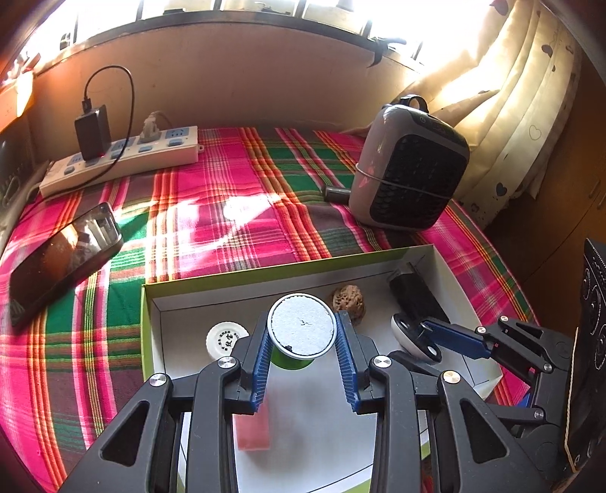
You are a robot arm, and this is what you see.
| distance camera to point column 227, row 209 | 21.4 cm |
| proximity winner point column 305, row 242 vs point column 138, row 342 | Point column 138, row 342 |
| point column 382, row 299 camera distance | 18.8 cm |
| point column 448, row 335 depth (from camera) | 13.2 cm |
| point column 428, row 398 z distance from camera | 6.2 cm |
